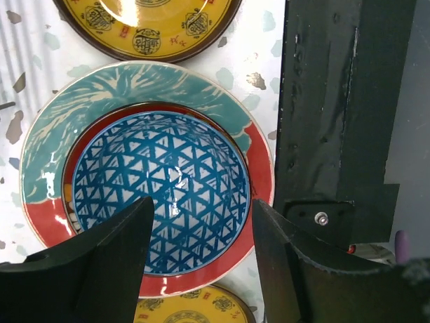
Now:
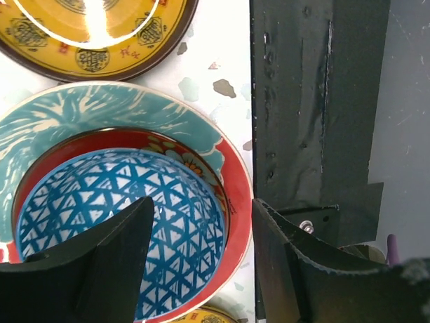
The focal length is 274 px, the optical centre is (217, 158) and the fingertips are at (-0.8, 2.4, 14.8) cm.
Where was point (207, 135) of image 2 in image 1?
[238, 118]
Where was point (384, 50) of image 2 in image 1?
[405, 57]
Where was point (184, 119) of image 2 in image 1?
[219, 101]
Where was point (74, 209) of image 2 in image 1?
[116, 170]
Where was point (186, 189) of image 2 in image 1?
[215, 163]
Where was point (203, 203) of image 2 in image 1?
[230, 172]
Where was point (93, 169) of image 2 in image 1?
[138, 135]
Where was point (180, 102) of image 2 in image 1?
[217, 86]
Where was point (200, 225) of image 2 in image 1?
[224, 197]
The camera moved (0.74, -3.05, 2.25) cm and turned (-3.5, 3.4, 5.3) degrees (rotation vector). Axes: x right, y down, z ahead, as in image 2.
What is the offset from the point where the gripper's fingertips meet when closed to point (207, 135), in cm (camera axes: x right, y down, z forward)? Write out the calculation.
Same point in image 1: (238, 118)
Lens distortion: small
Without the rotation = (238, 118) rotated by (3.5, -3.4, -5.3) degrees = (217, 100)
Shift in y = 100 − 135 = -35 px
Pixels from centre = 100 − 158 = -58 px
Depth = (focal length × move down − pixels from centre × move ahead) ÷ shift = (274 × (-3.05) − (-58) × 2.25) ÷ (-35) = (-835.7 − (-130.5)) ÷ (-35) = -705.2 ÷ (-35) = 20.1 cm
Right of the camera = (x − centre x) × depth ÷ focal length = (207 − 217) × 20.1 ÷ 274 = -0.7 cm
Down from the camera = (y − centre y) × depth ÷ focal length = (135 − 158) × 20.1 ÷ 274 = -1.7 cm
From the fingertips = (right, down, depth) − fingertips = (-0.7, -1.7, 20.1) − (-0.8, 2.4, 14.8) = (0.1, -4.1, 5.3) cm
Would the fingertips close on that exact spot? no
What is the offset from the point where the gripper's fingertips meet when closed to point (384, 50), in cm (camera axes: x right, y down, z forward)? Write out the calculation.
Same point in image 1: (405, 57)
Lens distortion: small
Without the rotation = (405, 57) rotated by (3.5, -3.4, -5.3) degrees = (376, 26)
Shift in y = 26 − 50 = -24 px
Pixels from centre = 26 − 158 = -132 px
Depth = (focal length × move down − pixels from centre × move ahead) ÷ shift = (274 × (-3.05) − (-132) × 2.25) ÷ (-24) = (-835.7 − (-297)) ÷ (-24) = -538.7 ÷ (-24) = 22.4 cm
Right of the camera ≈ 13.8 cm
Down from the camera ≈ -9.0 cm
From the fingertips = (right, down, depth) − fingertips = (13.8, -9.0, 22.4) − (-0.8, 2.4, 14.8) = (14.6, -11.4, 7.6) cm
Would the fingertips close on that exact spot? no
